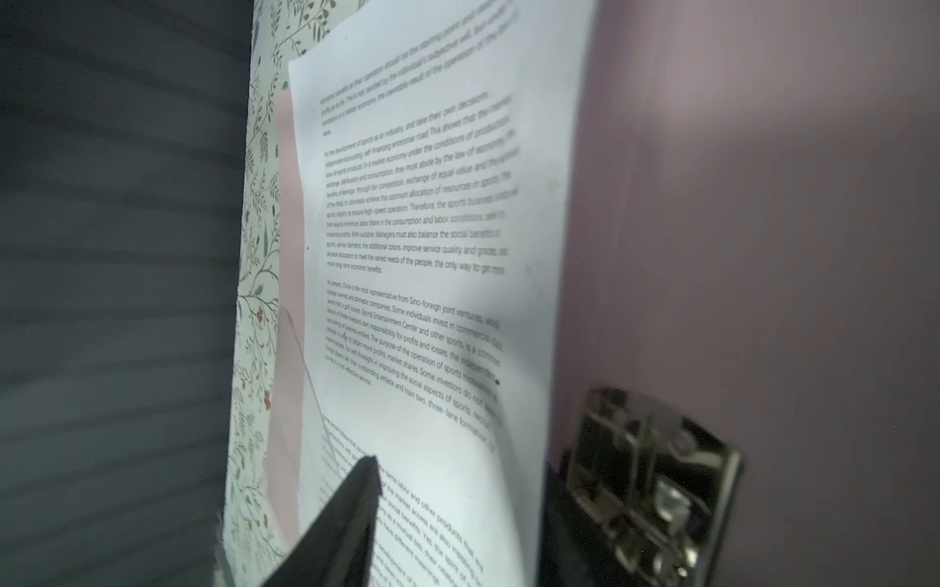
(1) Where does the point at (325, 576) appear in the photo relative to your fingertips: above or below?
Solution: below
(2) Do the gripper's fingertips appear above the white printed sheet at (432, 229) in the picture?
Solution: no
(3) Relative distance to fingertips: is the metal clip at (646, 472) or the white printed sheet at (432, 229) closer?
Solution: the metal clip
